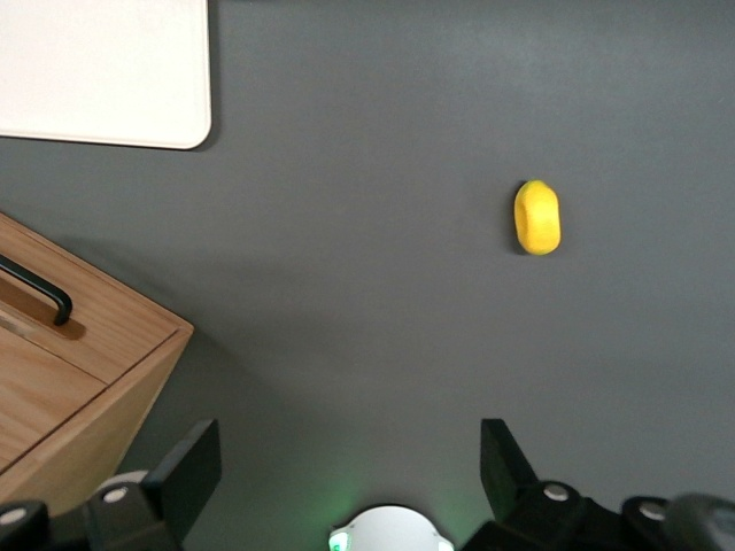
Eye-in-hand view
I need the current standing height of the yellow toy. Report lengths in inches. 2.0 inches.
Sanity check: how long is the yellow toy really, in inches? 3.2 inches.
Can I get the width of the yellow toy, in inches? 1.8 inches.
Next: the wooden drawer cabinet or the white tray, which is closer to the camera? The wooden drawer cabinet.
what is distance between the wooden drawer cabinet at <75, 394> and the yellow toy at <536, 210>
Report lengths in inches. 19.2 inches.
